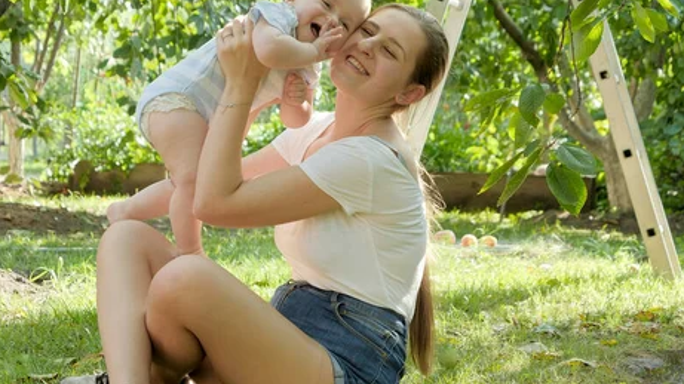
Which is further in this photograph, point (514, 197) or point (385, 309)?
point (514, 197)

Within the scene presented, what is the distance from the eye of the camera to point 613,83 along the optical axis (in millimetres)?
4770

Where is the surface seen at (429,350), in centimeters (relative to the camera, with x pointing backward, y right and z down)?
(-271, 23, 42)

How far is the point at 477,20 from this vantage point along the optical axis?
357 inches

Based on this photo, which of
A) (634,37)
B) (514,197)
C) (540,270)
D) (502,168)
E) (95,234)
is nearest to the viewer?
(502,168)

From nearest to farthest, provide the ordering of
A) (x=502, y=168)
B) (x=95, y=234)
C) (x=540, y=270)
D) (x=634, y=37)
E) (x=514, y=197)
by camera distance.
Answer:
(x=502, y=168) → (x=540, y=270) → (x=95, y=234) → (x=634, y=37) → (x=514, y=197)

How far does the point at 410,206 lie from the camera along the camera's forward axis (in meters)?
2.43

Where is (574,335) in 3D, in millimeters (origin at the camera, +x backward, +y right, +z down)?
(-3861, 866, 536)

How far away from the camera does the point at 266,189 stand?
90.9 inches

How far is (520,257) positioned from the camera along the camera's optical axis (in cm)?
650

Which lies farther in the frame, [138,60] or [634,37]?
[634,37]

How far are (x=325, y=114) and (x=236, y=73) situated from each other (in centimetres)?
54

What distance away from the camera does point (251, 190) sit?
2318mm

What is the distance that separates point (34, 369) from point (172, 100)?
943 millimetres

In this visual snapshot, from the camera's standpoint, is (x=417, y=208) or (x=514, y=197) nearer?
(x=417, y=208)

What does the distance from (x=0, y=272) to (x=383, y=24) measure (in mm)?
2804

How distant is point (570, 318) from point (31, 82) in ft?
7.65

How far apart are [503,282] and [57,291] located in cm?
209

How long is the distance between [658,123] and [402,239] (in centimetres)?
696

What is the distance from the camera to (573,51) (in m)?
2.38

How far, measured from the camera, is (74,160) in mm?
11601

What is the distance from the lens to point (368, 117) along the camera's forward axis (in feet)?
8.27

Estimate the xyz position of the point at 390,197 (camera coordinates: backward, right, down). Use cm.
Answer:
(-239, 11, 1)
